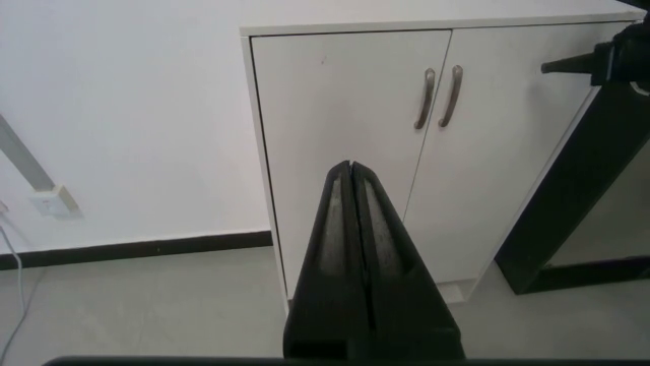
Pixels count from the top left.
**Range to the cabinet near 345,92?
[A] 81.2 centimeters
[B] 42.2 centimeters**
B

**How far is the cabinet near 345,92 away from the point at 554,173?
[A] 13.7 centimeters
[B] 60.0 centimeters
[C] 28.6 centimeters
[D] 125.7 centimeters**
B

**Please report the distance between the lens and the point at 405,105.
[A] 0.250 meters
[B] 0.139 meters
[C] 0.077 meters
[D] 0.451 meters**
D

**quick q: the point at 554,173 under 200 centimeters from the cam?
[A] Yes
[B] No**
A

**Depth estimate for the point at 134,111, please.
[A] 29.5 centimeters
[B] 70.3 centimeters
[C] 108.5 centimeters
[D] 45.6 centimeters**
B

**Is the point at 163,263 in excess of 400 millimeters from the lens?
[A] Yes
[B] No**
A

